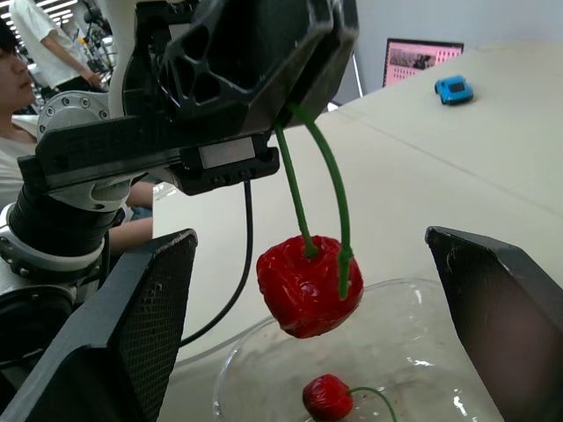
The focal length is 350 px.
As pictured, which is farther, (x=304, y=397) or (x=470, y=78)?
(x=470, y=78)

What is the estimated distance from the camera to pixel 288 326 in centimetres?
9.1

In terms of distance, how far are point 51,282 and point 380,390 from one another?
243 millimetres

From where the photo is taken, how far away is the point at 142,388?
6.3 cm

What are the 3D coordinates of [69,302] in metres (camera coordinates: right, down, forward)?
(-0.159, 0.067, 0.256)

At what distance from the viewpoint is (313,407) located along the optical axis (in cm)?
22.8

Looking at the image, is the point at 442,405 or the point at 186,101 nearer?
the point at 186,101

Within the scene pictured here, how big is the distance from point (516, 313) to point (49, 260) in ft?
0.863

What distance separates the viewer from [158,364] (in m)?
0.070

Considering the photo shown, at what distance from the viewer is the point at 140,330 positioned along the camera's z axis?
0.208 feet

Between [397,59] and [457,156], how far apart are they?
0.663m

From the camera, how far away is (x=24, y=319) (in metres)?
0.233

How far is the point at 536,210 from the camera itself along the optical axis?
32.1 centimetres

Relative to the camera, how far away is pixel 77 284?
0.266 metres

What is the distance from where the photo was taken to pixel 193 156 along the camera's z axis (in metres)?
0.114

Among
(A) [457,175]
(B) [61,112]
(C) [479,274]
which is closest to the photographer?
(C) [479,274]

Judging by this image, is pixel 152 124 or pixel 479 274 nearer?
pixel 479 274

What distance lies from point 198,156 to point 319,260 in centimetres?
5.5

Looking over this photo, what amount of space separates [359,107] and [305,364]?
52.9 cm

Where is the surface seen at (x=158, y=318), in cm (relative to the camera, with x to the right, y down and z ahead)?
(-2.6, 2.2, 7.1)

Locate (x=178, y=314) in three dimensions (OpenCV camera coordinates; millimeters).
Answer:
(-25, 24, 82)

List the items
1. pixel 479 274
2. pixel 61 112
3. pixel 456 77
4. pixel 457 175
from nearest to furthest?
pixel 479 274, pixel 61 112, pixel 457 175, pixel 456 77

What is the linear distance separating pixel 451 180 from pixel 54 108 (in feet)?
1.256
